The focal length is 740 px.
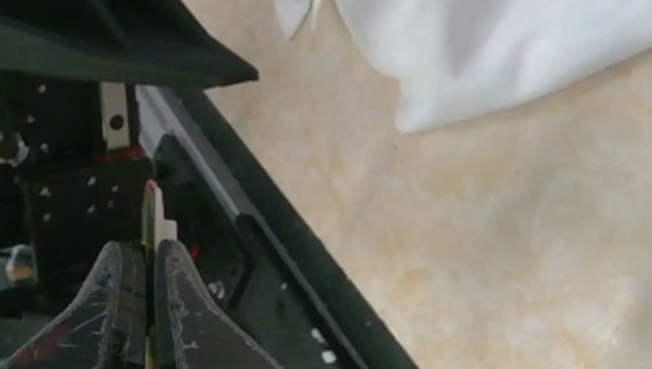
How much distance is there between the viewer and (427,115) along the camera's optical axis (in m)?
0.386

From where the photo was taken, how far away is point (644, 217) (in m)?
0.312

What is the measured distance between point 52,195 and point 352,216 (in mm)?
226

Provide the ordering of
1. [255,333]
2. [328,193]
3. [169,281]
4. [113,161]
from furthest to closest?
[255,333] → [328,193] → [113,161] → [169,281]

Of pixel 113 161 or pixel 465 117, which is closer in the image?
pixel 113 161

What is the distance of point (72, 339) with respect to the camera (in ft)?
0.292

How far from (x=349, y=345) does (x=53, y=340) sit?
36.1cm

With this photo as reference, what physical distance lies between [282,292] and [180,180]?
17.3 centimetres

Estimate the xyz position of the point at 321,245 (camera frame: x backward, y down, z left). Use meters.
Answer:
(-0.474, 0.038, 0.005)

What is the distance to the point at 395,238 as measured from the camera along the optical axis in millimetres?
417

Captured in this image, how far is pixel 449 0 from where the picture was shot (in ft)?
1.135

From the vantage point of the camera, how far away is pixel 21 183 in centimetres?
24.9

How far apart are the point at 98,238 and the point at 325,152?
23.0 cm

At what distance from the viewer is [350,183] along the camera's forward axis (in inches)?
17.82

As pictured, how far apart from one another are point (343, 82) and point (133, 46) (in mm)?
283

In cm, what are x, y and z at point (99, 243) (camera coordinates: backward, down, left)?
(-26.8, 2.2, 8.5)

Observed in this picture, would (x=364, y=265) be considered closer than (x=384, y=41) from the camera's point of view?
No

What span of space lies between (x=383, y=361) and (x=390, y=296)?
0.117 ft

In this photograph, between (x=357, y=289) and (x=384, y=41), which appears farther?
(x=357, y=289)

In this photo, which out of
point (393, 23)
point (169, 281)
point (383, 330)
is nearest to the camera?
point (169, 281)

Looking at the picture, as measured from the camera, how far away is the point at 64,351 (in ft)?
0.278

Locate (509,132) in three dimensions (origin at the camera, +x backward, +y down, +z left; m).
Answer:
(-0.367, -0.025, -0.083)

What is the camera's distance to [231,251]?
533mm
